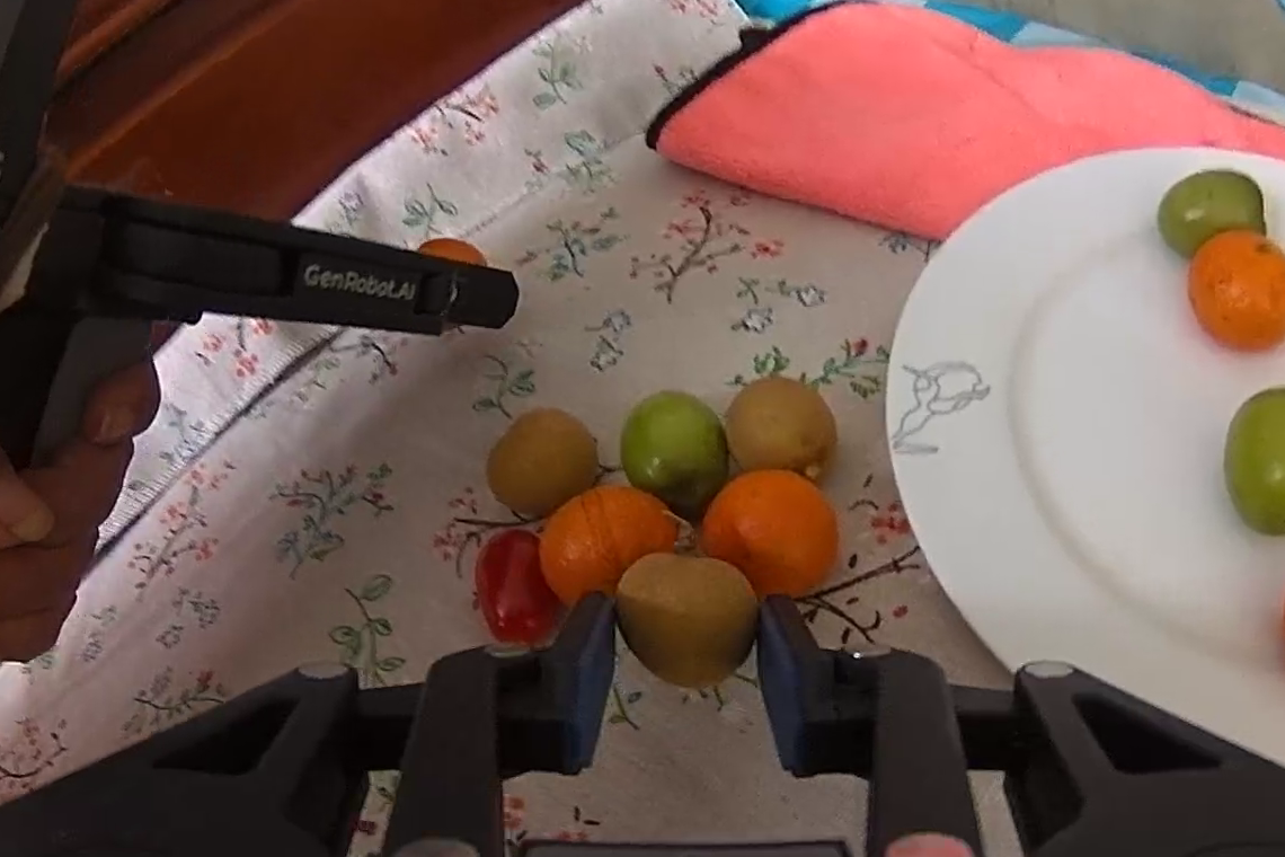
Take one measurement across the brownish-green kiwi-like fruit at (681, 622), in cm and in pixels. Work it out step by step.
Physical size: about 2.2 cm
Endpoints: (665, 681), (701, 555)
Size in the image = sqrt((701 - 665)^2 + (681 - 555)^2) = 131 px
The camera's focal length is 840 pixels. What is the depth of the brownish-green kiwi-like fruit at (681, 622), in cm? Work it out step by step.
Depth = focal length * physical size / size in the image = 840 * 2.2 / 131 = 14.1 cm
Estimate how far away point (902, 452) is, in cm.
19.2
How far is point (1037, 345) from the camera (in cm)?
21.3
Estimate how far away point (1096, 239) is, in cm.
22.8
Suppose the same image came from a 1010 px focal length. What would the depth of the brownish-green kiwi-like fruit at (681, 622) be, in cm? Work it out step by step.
Depth = focal length * physical size / size in the image = 1010 * 2.2 / 131 = 17.0 cm
